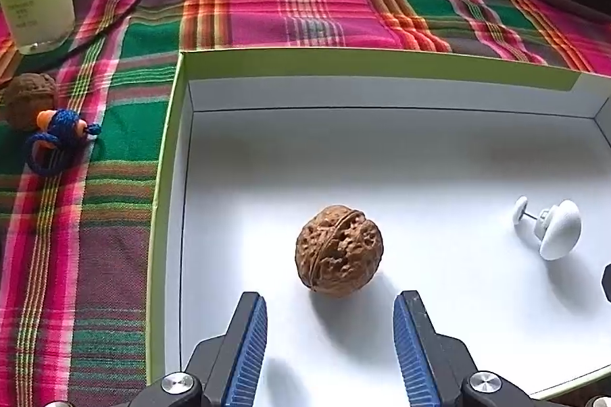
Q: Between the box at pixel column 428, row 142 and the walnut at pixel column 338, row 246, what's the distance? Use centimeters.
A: 8.6 centimeters
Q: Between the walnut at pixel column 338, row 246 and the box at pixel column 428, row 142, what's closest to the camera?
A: the walnut
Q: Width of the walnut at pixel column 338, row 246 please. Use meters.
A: 0.028 meters
